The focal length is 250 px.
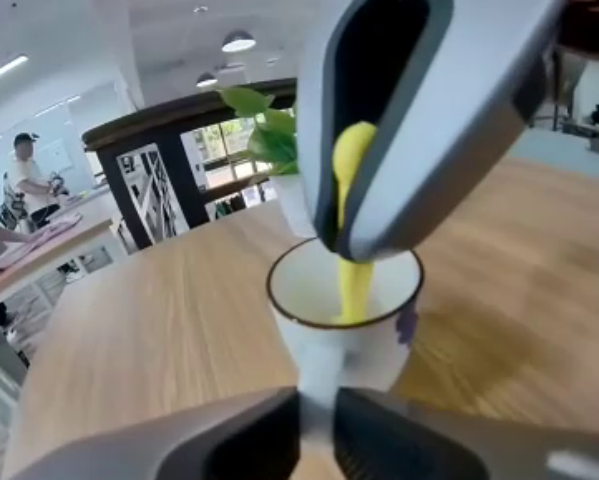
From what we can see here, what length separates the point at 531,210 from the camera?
330 millimetres

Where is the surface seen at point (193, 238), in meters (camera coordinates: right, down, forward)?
(-0.202, -0.005, 0.459)

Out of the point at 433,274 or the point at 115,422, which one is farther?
the point at 433,274

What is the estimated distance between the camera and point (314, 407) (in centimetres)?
9.9

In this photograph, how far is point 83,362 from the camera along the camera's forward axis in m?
0.215

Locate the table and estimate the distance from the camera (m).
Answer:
(156, 323), 0.260 m

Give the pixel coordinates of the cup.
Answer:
(345, 323)

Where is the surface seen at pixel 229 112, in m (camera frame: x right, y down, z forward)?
(-0.177, -0.326, 0.596)

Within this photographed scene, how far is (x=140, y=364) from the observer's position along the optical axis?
207 millimetres

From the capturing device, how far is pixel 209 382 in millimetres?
181

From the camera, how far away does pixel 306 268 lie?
0.522 feet

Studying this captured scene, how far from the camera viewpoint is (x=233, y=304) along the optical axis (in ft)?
0.870

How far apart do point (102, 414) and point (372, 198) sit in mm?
272

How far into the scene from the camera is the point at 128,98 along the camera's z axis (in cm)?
403.4

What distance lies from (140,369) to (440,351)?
0.271 metres

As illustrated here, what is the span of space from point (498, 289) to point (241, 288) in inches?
11.01

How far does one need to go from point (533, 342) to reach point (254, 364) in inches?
9.15

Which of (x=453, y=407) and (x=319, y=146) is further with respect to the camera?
(x=453, y=407)

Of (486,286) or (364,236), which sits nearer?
(364,236)
